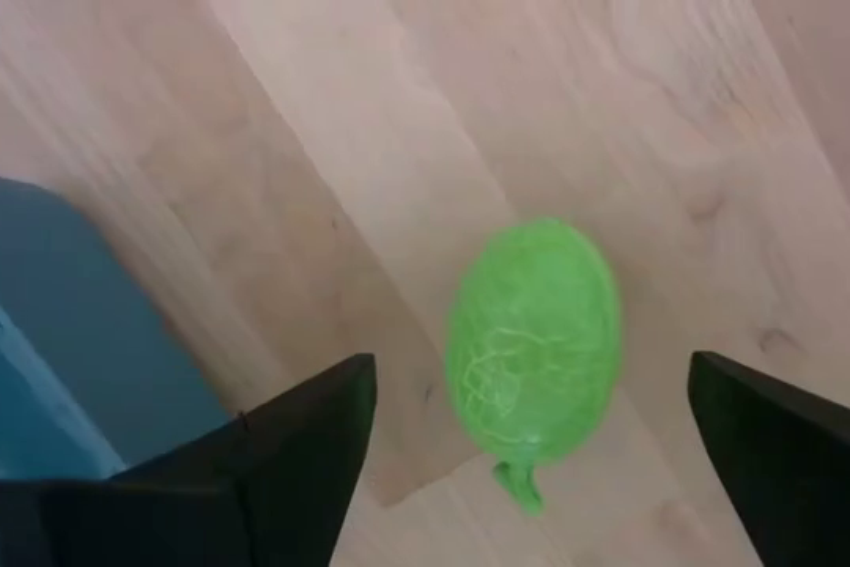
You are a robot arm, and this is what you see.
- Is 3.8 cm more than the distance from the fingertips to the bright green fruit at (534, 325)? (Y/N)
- Y
